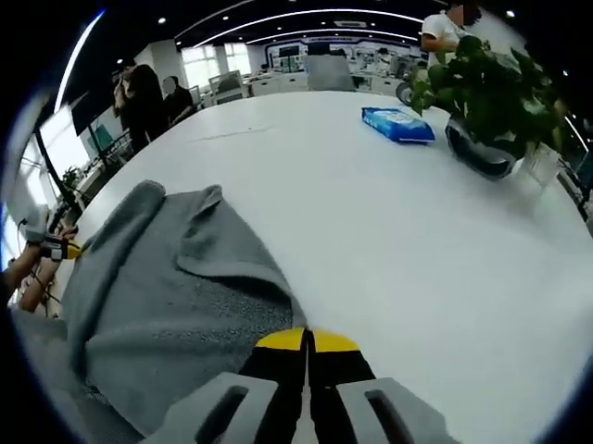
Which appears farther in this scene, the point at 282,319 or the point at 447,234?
the point at 447,234

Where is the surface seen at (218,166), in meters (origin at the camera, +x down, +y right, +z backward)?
(-0.127, -0.155, -0.314)

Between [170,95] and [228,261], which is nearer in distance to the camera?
[228,261]

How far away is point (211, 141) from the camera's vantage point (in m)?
0.424

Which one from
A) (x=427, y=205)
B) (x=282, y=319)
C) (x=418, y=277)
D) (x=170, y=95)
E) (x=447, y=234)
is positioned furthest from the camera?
(x=170, y=95)

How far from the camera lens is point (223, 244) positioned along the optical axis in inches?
6.63

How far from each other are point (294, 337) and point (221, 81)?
3.001 metres

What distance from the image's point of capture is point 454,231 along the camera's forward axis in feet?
0.569

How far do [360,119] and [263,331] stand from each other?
496 mm

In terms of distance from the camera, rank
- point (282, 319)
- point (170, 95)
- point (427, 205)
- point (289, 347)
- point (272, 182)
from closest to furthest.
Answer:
point (289, 347) < point (282, 319) < point (427, 205) < point (272, 182) < point (170, 95)

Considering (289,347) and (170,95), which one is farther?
(170,95)

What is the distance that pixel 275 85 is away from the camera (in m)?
1.992

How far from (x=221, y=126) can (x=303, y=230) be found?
53.3 centimetres

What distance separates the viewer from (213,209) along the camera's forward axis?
204 millimetres

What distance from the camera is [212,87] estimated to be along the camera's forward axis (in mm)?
1876

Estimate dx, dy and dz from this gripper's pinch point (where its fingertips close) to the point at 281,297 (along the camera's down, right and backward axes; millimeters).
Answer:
(-11, -27, -6)

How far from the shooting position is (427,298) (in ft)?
0.441

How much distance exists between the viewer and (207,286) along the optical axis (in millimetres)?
141

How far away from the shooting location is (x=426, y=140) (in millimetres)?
307

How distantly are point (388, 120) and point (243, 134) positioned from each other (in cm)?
33.4

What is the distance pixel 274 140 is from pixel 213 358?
1.240 feet

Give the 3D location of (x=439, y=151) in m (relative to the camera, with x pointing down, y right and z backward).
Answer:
(-0.172, 0.276, -0.300)

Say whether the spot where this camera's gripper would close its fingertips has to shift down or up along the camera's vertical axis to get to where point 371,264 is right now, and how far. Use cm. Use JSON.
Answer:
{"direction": "up", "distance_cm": 3.1}

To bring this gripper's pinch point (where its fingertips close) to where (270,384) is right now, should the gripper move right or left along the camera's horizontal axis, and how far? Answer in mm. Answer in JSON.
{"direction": "left", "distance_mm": 23}

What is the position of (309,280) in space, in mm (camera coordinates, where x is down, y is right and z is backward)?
(37, 5, -159)

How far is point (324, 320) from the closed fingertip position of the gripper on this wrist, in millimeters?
12

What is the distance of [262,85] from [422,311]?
2893 mm
